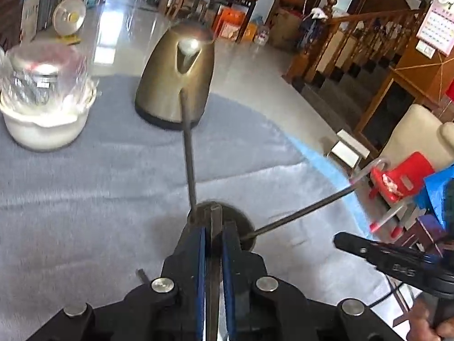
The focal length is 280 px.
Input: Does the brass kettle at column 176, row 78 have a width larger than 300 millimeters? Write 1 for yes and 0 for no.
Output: 0
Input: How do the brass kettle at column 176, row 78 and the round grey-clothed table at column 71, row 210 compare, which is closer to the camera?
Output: The round grey-clothed table
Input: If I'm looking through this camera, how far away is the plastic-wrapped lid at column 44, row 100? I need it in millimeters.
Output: 356 millimeters
